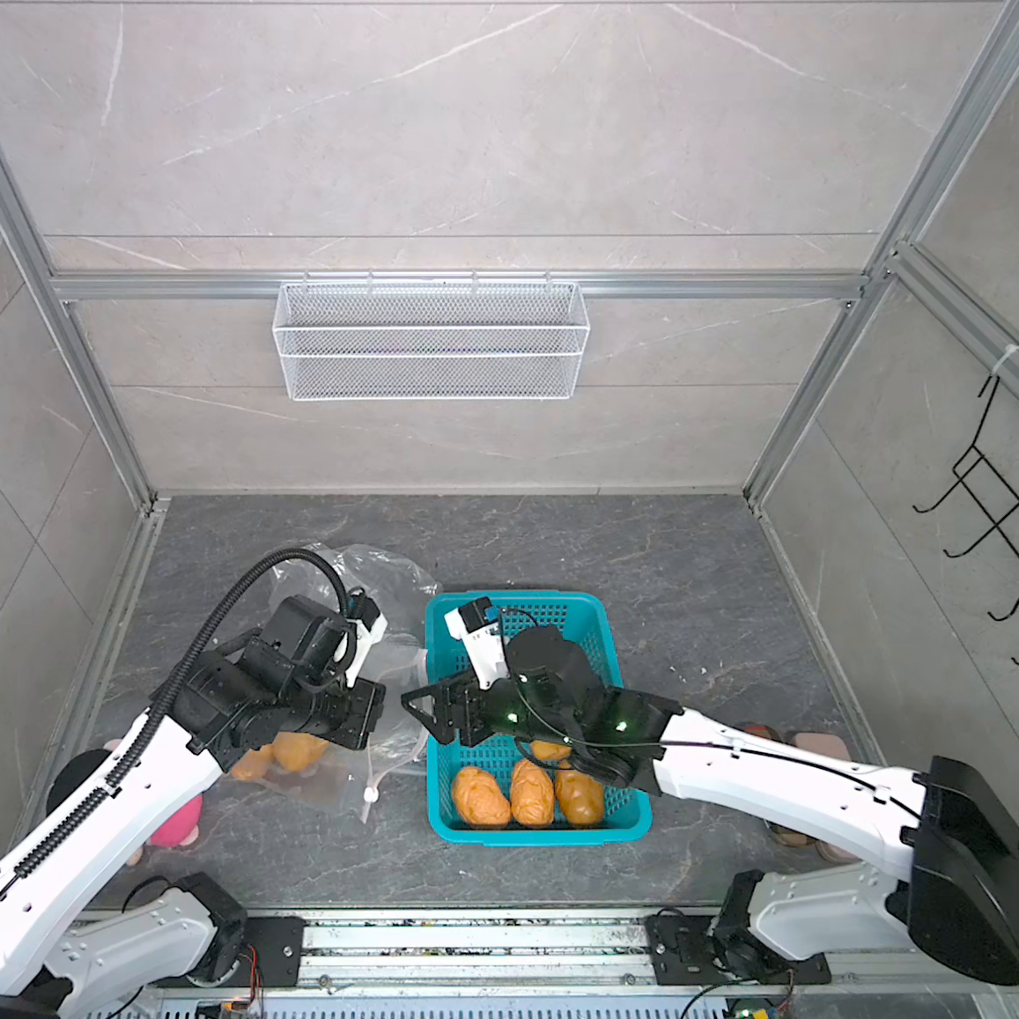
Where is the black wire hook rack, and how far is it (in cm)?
(984, 482), 78.8 cm
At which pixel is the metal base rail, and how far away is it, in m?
(362, 978), 0.743 m
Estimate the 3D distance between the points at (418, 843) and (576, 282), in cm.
80.1
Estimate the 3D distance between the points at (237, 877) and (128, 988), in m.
0.256
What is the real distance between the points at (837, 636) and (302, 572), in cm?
90.1
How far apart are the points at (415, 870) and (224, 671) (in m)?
0.463
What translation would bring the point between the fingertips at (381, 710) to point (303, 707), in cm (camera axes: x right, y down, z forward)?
-6.1, -4.1, -15.5
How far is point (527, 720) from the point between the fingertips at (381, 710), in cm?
17.6
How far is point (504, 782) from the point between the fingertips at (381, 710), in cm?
21.5
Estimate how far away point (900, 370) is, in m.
0.918
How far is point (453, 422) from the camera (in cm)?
114.4
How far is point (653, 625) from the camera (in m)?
1.050
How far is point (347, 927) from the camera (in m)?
0.783
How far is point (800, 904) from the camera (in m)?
0.585
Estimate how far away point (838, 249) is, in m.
0.918
